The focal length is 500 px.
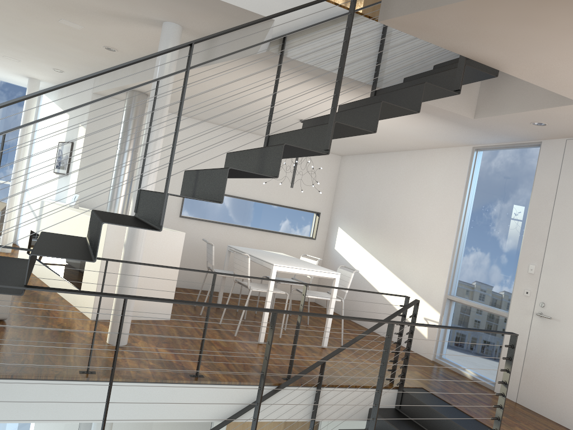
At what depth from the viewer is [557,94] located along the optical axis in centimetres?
331

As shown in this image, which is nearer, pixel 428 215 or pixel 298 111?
pixel 298 111

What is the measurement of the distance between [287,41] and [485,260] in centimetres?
280

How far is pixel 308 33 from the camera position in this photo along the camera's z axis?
3.33 m

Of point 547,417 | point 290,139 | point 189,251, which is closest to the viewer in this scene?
point 290,139

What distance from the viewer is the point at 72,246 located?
7.83ft

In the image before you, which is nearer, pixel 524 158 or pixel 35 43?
pixel 524 158

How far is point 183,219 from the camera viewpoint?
6.47m

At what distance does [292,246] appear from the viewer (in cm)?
714

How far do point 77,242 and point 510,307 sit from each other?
3524 millimetres

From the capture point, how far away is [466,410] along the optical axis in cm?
364

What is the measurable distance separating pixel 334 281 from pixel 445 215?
143 centimetres

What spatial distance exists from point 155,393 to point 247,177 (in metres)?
1.54

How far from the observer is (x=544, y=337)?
12.9 ft

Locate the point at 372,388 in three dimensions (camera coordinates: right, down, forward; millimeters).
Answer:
(662, 1239, 3824)

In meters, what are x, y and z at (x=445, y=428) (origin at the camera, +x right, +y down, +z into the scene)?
(1.10, 1.38, 3.43)

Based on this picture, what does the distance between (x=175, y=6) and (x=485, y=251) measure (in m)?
3.42

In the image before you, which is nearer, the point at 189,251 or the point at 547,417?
the point at 547,417

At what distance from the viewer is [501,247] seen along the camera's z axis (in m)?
4.54

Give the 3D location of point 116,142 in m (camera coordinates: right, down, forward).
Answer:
(-2.07, -1.04, 6.05)

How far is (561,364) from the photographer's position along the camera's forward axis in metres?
3.77

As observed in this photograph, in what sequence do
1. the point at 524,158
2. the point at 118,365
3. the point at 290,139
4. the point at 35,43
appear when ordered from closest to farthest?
the point at 290,139, the point at 118,365, the point at 524,158, the point at 35,43

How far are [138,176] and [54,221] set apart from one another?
2.23 metres
